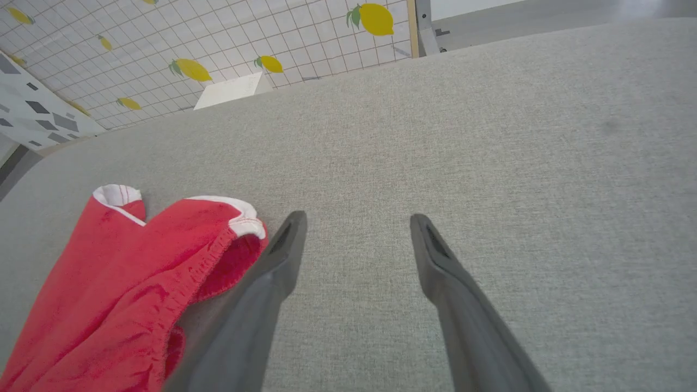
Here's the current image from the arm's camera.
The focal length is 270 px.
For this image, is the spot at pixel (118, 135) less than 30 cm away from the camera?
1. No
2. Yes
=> 1
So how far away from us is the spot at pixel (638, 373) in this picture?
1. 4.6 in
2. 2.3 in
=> 1
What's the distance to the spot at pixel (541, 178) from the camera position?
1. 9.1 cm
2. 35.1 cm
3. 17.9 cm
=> 3
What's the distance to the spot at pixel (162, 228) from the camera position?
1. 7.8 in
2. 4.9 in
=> 1
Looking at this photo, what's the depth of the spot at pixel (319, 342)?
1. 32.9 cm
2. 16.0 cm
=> 2
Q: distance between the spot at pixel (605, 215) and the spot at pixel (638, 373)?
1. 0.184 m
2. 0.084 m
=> 2
